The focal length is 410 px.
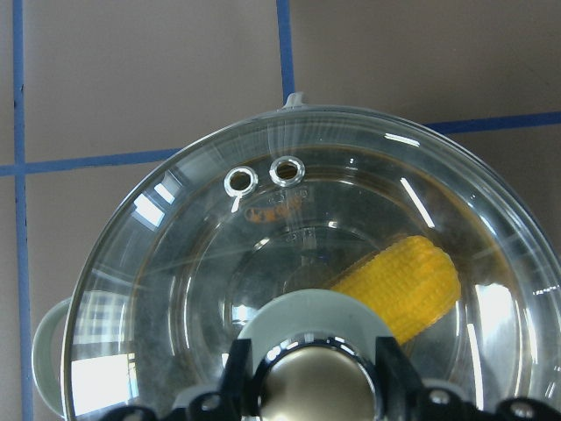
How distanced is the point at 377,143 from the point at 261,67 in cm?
16.7

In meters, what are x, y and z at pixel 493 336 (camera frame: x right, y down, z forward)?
(0.115, 0.071, 0.224)

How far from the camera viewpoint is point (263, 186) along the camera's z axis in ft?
0.804

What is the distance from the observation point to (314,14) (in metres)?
0.343

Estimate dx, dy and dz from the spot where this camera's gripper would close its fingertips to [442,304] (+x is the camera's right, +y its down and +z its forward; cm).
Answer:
(7.8, -0.5, 7.1)

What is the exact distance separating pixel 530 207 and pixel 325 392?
26.2 centimetres

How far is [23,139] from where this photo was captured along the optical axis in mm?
361

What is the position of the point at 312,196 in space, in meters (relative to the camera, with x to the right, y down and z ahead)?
(0.017, -0.007, 0.253)

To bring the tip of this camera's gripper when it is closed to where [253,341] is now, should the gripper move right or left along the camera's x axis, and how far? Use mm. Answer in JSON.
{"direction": "left", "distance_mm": 23}

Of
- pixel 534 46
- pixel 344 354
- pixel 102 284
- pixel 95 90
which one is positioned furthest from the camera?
pixel 95 90

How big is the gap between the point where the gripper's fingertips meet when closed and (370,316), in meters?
0.028

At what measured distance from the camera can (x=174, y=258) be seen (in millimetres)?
244

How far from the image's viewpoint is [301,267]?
27.8 cm

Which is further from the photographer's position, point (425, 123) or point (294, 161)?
point (425, 123)

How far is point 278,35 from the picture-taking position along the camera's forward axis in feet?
1.129

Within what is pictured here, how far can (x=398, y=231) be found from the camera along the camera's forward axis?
0.262m

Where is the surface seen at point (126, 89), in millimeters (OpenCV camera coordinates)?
(-139, -103, 354)

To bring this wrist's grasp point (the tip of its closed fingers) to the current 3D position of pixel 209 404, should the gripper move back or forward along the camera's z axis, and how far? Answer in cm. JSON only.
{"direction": "back", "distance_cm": 5.2}

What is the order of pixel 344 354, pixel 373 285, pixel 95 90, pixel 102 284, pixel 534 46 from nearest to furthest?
1. pixel 344 354
2. pixel 102 284
3. pixel 373 285
4. pixel 534 46
5. pixel 95 90

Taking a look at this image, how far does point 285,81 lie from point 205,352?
0.725ft

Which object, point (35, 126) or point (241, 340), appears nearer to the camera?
point (241, 340)

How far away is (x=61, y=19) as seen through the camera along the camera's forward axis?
36.4 cm

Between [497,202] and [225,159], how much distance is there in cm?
14.3

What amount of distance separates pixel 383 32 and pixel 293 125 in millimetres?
173

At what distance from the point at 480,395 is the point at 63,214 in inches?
13.53

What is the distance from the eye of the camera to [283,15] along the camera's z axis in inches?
13.57

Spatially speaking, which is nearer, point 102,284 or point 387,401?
point 387,401
